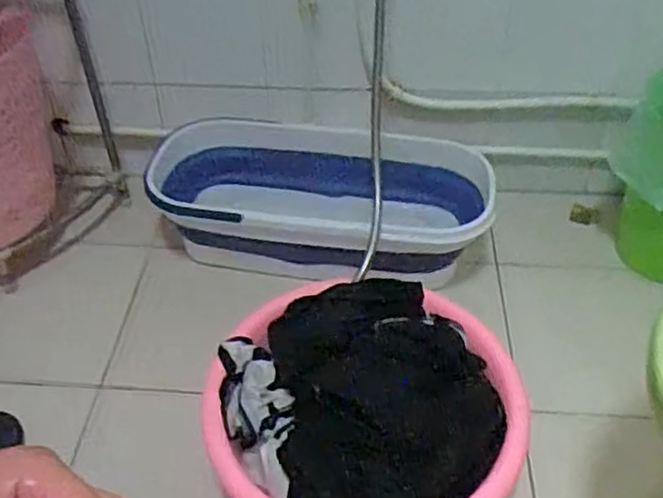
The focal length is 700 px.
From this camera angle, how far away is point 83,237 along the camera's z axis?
120.2cm

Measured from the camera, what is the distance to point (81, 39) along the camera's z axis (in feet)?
4.227

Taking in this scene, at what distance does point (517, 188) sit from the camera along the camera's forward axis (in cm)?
134.5

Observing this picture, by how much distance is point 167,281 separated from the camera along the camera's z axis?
4.111 feet

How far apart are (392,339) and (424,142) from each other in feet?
1.616

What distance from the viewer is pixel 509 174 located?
1332 millimetres

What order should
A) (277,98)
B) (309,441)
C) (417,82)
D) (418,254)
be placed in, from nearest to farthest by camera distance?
(309,441) → (418,254) → (417,82) → (277,98)

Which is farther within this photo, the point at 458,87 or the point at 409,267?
the point at 458,87

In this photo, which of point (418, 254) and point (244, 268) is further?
point (244, 268)

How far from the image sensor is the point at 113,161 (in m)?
1.433

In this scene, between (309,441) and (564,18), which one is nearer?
(309,441)

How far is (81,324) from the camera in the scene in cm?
122.0

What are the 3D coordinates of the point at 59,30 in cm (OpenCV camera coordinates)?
(-49.2, -39.5, 126.3)

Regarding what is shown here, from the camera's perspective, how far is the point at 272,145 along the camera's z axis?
4.164 ft

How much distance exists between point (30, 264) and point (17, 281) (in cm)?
3.9

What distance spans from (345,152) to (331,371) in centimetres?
52.3

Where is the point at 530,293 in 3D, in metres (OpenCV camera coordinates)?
(0.335, 0.075, 1.179)

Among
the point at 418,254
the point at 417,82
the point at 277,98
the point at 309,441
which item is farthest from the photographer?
the point at 277,98

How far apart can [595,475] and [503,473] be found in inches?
6.83

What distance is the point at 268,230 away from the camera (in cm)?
107.4

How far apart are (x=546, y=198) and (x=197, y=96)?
694mm

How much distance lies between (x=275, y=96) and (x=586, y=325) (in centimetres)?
68.8

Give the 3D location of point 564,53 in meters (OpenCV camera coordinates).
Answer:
(0.386, -0.325, 1.159)
